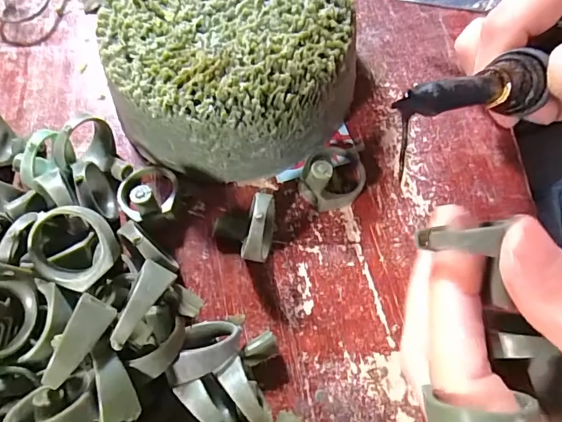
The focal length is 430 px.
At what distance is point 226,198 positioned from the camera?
0.605 feet

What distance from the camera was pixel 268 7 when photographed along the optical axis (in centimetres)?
16.1

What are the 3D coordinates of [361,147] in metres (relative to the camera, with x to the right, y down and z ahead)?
(0.036, -0.028, 0.193)

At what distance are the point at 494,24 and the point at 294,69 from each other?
77mm

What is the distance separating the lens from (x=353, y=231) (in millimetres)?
180

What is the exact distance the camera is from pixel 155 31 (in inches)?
6.33

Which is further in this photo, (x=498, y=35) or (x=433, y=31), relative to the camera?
(x=433, y=31)

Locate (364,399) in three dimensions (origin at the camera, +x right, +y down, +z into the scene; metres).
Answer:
(0.030, 0.068, 0.158)

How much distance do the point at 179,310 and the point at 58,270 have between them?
0.043m

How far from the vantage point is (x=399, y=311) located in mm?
168

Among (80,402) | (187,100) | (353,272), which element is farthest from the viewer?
(353,272)

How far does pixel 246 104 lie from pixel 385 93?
0.268ft

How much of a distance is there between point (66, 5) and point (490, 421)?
0.252 m

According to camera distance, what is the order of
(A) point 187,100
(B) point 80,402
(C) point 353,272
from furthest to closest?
(C) point 353,272, (A) point 187,100, (B) point 80,402

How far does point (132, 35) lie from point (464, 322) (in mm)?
149

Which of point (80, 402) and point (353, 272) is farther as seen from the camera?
point (353, 272)

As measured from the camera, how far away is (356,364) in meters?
0.162

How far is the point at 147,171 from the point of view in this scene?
18.4 centimetres

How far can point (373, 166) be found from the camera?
0.190 m

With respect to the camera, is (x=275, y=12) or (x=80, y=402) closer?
(x=80, y=402)

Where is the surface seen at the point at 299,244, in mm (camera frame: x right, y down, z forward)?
(7, 14, 178)

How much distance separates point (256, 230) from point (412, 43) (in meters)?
0.132

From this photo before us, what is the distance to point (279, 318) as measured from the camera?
0.167m
